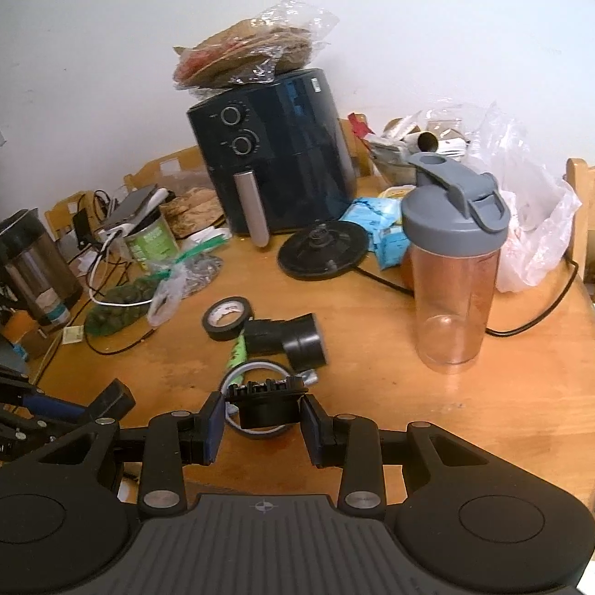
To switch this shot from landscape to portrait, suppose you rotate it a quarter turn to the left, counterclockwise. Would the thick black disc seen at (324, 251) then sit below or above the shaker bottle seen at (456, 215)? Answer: below
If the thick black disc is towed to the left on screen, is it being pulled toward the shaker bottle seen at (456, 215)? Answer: no
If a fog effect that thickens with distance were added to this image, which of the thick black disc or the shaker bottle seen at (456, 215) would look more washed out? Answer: the thick black disc
